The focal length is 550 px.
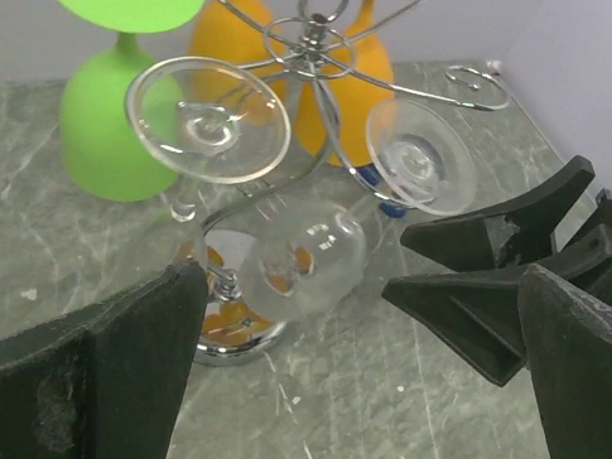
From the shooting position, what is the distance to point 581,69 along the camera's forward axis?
33.85 inches

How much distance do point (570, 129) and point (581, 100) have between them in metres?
0.054

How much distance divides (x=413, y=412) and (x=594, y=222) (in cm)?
35.8

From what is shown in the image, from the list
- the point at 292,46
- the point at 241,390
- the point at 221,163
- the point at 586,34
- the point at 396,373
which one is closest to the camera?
the point at 221,163

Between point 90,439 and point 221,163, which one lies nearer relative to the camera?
point 90,439

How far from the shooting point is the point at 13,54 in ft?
2.074

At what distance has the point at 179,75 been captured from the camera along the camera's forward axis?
256 millimetres

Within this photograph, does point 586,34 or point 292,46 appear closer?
point 292,46

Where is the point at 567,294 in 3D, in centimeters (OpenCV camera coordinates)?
(5.4, 1.4, 10.8)

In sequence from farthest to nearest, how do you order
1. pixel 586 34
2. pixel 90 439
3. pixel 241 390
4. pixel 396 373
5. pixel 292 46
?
pixel 586 34
pixel 396 373
pixel 241 390
pixel 292 46
pixel 90 439

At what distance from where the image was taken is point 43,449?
0.086 meters

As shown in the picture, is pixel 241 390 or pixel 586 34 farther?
pixel 586 34

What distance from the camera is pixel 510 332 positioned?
0.271 meters

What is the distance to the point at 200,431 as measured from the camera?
499 millimetres

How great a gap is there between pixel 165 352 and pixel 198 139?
13.6 centimetres

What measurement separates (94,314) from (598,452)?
94 millimetres

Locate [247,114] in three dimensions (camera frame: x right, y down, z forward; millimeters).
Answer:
(-26, -54, 258)

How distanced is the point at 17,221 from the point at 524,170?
0.682 m

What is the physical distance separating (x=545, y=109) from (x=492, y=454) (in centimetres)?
64.9

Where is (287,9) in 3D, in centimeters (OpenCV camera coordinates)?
(-2.4, -29.2, 71.7)

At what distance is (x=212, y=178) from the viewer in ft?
0.765

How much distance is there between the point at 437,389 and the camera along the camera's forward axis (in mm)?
578

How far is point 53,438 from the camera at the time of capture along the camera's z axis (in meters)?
0.088
